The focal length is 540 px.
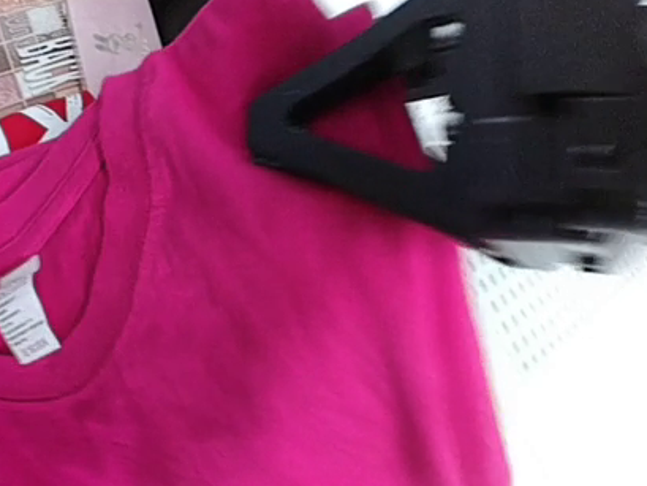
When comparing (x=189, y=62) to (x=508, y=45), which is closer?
(x=508, y=45)

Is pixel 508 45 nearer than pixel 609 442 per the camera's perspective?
Yes

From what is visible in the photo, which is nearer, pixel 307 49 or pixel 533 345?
pixel 307 49

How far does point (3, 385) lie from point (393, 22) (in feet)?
0.624

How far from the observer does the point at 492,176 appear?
8.9 cm

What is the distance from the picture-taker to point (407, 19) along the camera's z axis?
11.5cm

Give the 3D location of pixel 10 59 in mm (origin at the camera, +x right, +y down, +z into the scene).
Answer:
(-171, -103, 253)

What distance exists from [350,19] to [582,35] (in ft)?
0.280

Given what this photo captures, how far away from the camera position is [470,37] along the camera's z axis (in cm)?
9.8

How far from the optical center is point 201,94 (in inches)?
6.03

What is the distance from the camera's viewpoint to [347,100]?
0.140 m

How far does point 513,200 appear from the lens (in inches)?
3.33

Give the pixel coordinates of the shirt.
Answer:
(230, 382)

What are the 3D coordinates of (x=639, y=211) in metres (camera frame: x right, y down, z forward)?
(0.044, -0.005, 0.066)

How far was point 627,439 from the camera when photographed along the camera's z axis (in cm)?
35.2

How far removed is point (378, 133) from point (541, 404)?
0.277 metres

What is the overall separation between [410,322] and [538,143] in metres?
0.074

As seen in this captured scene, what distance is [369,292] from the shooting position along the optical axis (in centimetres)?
14.4
